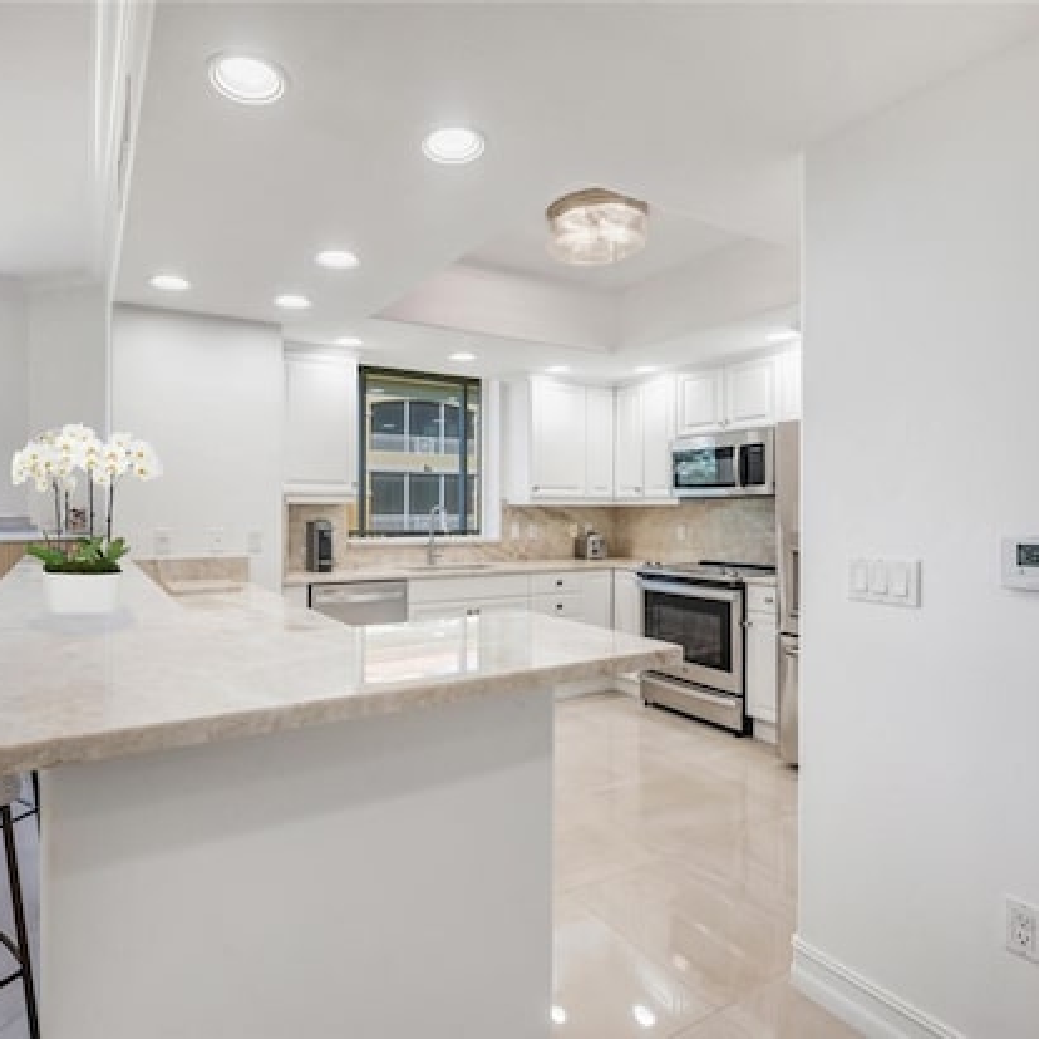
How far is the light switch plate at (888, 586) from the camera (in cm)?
176.6
